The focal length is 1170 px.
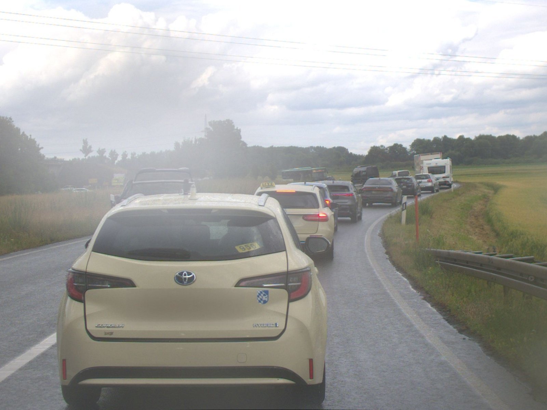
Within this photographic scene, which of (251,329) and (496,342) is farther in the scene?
(496,342)

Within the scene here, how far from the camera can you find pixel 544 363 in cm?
941

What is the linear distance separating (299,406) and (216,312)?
0.87m

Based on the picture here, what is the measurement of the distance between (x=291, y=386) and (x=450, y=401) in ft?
6.11

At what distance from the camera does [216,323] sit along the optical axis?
6799mm

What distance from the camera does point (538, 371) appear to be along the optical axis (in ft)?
29.9

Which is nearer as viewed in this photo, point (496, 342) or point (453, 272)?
point (496, 342)

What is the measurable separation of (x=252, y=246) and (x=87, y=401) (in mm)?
1449

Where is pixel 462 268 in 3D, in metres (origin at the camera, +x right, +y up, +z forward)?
(2.79, -0.92, 17.31)

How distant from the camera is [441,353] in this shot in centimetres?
1041

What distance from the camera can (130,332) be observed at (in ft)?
22.4

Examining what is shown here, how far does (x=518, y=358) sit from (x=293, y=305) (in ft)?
11.5

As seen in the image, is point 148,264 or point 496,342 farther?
point 496,342

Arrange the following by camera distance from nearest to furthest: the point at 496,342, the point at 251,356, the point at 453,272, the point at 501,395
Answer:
1. the point at 251,356
2. the point at 501,395
3. the point at 496,342
4. the point at 453,272

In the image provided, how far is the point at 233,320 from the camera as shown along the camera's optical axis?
22.7 ft

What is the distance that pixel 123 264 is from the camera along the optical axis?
6974 mm

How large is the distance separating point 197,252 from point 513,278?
20.2 feet

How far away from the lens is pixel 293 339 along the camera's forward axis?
22.4 feet

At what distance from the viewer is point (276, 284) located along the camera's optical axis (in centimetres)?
690

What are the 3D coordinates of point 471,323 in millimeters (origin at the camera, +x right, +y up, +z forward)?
(2094, -1242, 12408)

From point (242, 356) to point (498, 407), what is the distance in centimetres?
224

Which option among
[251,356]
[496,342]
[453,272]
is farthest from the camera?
[453,272]

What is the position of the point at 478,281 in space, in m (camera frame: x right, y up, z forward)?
(2.83, -1.04, 16.15)
